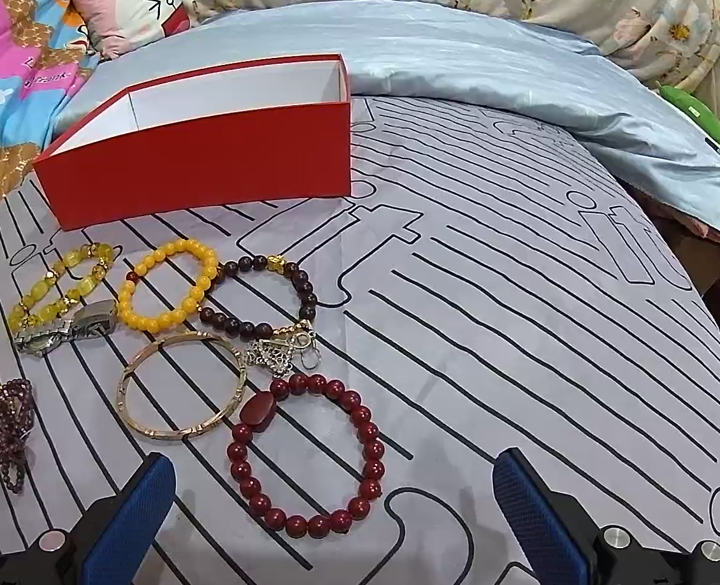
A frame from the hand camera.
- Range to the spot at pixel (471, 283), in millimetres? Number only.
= 202
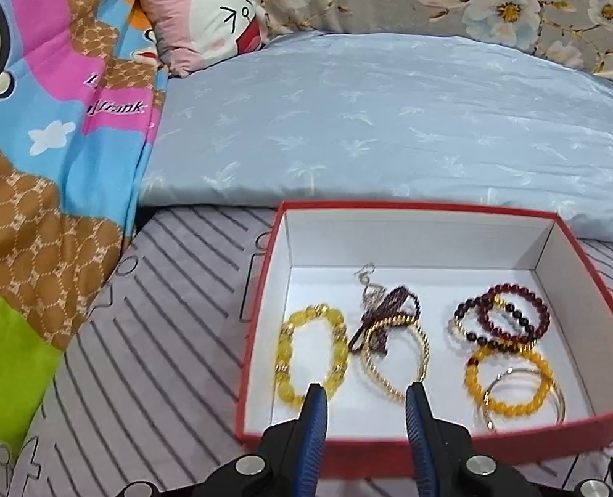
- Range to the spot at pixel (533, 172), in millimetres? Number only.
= 378
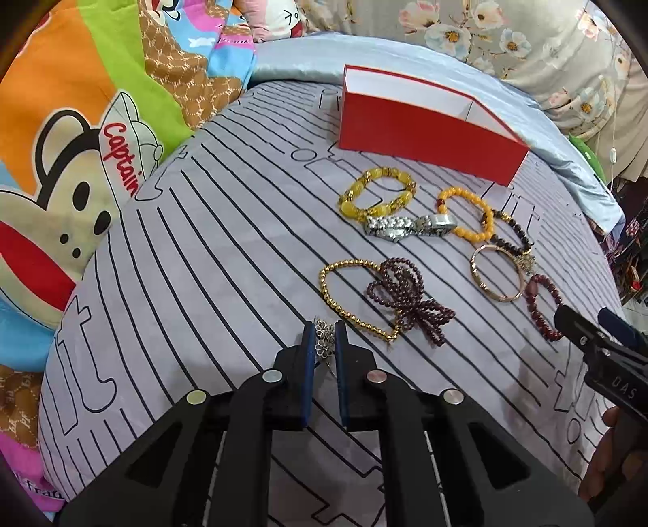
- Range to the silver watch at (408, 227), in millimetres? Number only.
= 184
